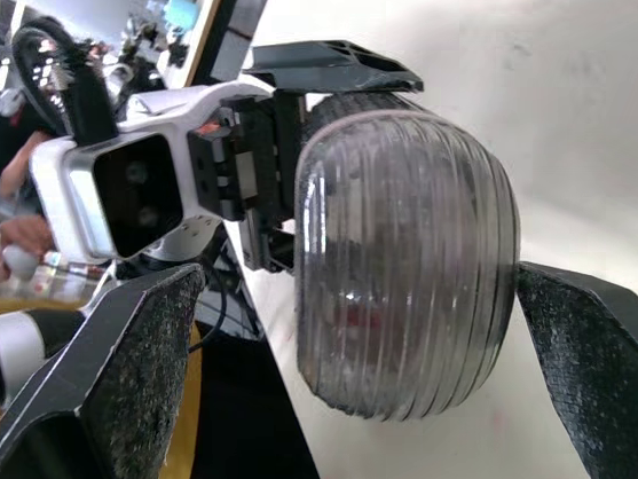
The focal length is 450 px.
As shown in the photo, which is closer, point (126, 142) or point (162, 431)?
point (162, 431)

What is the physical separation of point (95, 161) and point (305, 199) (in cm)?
9.4

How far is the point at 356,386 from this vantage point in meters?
0.091

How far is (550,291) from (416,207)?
30 mm

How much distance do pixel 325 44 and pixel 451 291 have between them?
92 mm

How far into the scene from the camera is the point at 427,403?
9.4 centimetres

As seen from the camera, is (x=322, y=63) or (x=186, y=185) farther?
(x=186, y=185)

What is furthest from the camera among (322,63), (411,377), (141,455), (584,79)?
(584,79)

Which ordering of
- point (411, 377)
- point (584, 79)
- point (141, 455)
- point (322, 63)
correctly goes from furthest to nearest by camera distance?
point (584, 79), point (322, 63), point (411, 377), point (141, 455)

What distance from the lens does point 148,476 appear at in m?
0.070

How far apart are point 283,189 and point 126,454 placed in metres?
0.139

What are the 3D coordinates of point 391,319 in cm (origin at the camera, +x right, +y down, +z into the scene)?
(1.4, 1.5, 8.5)

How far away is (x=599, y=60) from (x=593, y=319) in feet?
0.495

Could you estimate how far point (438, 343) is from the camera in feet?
0.290

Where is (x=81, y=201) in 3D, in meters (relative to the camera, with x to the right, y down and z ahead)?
(-0.081, -0.013, 0.151)

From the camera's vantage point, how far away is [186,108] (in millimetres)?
181

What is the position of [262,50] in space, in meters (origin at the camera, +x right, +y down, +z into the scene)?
(-0.021, -0.069, 0.163)

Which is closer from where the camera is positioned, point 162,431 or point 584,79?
point 162,431

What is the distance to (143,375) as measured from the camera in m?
0.070

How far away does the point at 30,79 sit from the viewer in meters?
0.156

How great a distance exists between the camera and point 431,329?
0.087m

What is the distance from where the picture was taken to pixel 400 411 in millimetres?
94
